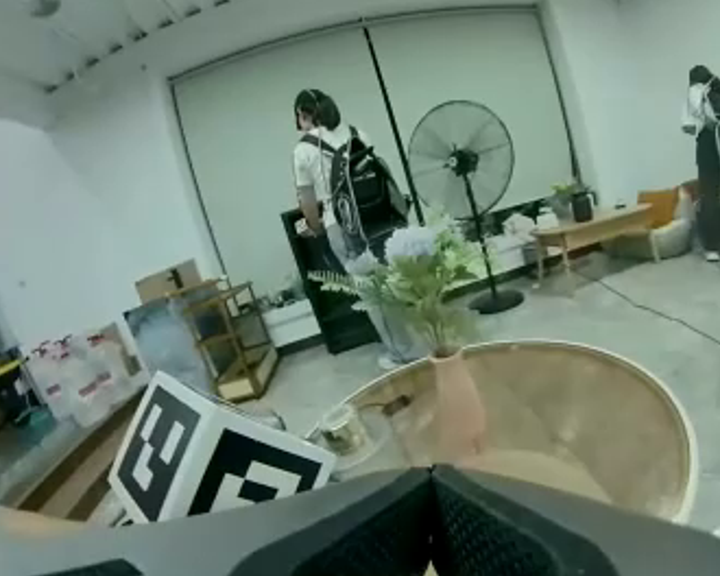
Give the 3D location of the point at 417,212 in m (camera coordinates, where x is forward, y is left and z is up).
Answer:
(2.692, -0.470, 0.636)

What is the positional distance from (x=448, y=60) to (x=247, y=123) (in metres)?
1.777

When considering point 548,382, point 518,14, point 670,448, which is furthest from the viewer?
point 518,14

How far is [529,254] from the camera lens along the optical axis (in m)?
2.561

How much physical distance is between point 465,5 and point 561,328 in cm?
292.3

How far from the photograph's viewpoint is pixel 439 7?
7.764 ft

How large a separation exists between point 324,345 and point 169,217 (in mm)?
1592

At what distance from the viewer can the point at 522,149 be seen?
265.0 centimetres

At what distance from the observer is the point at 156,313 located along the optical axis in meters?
2.039

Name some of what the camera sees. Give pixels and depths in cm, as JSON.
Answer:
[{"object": "potted plant", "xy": [424, 297], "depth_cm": 43.8}, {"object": "table", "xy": [603, 406], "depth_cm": 43.8}, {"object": "fan", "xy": [461, 175], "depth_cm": 201.5}]

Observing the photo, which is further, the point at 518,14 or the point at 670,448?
the point at 518,14

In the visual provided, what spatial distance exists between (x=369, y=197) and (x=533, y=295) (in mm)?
1370

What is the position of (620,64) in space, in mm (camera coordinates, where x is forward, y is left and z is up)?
(2243, -2428, 2298)

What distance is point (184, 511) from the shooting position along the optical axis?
11.5 cm

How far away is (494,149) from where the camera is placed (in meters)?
1.841

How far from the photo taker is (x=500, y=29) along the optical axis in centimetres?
244.6

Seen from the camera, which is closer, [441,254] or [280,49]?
[441,254]

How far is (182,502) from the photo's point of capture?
4.55 inches
